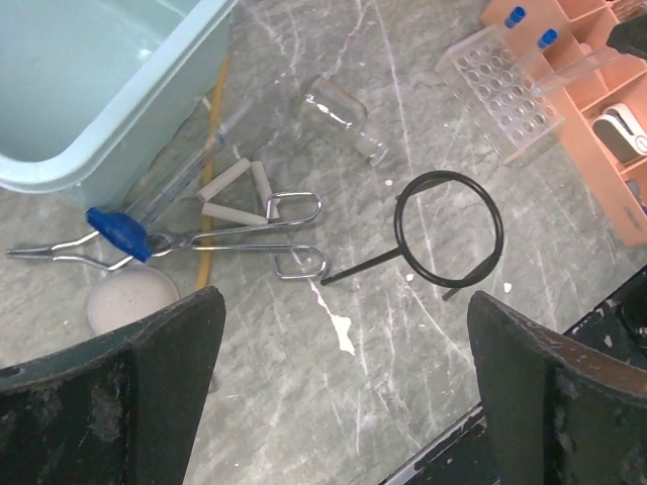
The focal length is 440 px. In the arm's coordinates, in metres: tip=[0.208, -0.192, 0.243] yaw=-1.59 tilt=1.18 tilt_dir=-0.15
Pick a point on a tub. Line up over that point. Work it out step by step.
Tub: at (73, 78)
Going straight down, the gripper lands at: (272, 338)
Gap right in the picture ≈ -0.180 m
Gap up in the picture ≈ 0.208 m
Picture right, in the arm's axes = (cos(yaw), sin(yaw)) = (cos(-1.59), sin(-1.59)) = (-0.019, -1.000)
Picture up, in the arm's axes = (-sin(yaw), cos(yaw)) = (1.000, -0.019)
Move = gap right × picture right + gap up × picture up = -0.180 × (-0.019, -1.000) + 0.208 × (1.000, -0.019) = (0.211, 0.176) m
Goal = tip + move = (0.208, -0.192) + (0.211, 0.176) = (0.419, -0.016) m
Length of the move = √(0.211² + 0.176²) = 0.275 m
Lined up before the move (within 0.02 m)? 0.275 ≥ 0.02, so no
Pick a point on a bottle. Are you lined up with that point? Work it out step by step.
Bottle: at (333, 113)
Going straight down, the gripper lands at: (272, 338)
Gap right in the picture ≈ 0.037 m
Gap up in the picture ≈ 0.199 m
Picture right, in the arm's axes = (cos(yaw), sin(yaw)) = (cos(-1.59), sin(-1.59)) = (-0.019, -1.000)
Picture up, in the arm's axes = (-sin(yaw), cos(yaw)) = (1.000, -0.019)
Move = gap right × picture right + gap up × picture up = 0.037 × (-0.019, -1.000) + 0.199 × (1.000, -0.019) = (0.198, -0.041) m
Goal = tip + move = (0.208, -0.192) + (0.198, -0.041) = (0.406, -0.233) m
Length of the move = √(0.198² + (-0.041)²) = 0.202 m
Lined up (within 0.02 m)? 0.202 ≥ 0.02, so no
